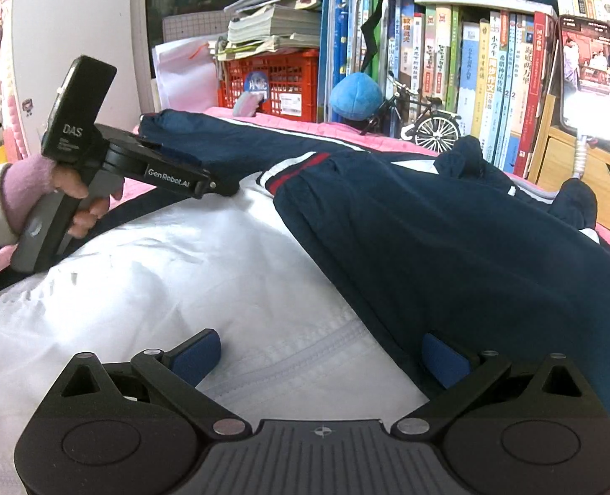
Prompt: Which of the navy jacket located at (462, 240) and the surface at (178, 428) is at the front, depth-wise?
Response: the surface at (178, 428)

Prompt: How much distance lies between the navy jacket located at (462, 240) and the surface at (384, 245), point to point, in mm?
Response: 50mm

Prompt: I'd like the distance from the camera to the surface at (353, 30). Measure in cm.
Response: 39.2cm

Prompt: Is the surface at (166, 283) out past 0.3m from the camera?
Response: no

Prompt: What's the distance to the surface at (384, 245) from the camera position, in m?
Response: 0.178m

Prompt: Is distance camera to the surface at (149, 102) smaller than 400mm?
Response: no

